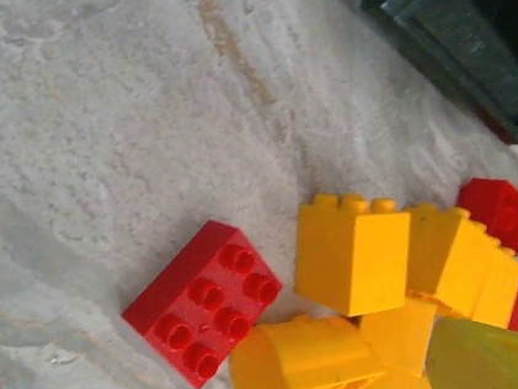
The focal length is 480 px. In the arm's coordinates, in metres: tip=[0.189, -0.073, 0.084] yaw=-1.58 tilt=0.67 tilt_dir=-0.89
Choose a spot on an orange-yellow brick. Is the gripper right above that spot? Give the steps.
Orange-yellow brick: pixel (351, 271)
Going straight down, the gripper lands at: (88, 263)
Error right in the picture ≈ 0.091 m
Error up in the picture ≈ -0.008 m
Picture right, in the arm's axes = (cos(yaw), sin(yaw)) = (cos(-1.58), sin(-1.58)) = (-0.009, -1.000)
Picture up, in the arm's axes = (-sin(yaw), cos(yaw)) = (1.000, -0.009)
Move = error right × picture right + error up × picture up = 0.091 × (-0.009, -1.000) + (-0.008) × (1.000, -0.009) = (-0.009, -0.091) m
Goal = tip + move = (0.189, -0.073) + (-0.009, -0.091) = (0.180, -0.164) m
Length of the move = √((-0.009)² + (-0.091)²) = 0.091 m
Lined up (within 0.02 m)? 0.091 ≥ 0.02, so no
